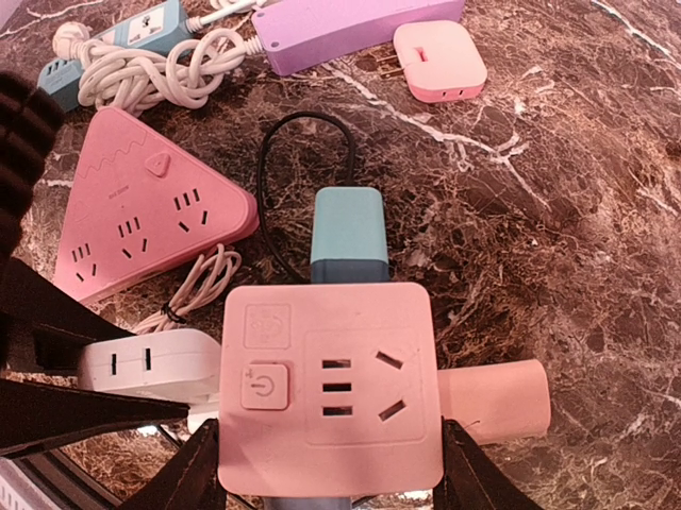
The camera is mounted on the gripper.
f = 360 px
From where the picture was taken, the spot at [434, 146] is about 8.8 inches away.
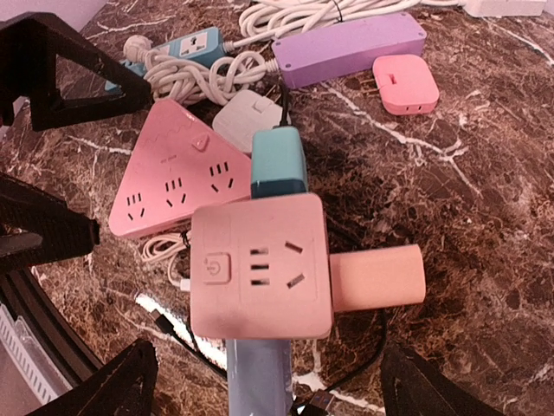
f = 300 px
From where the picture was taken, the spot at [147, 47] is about 11.3 inches away.
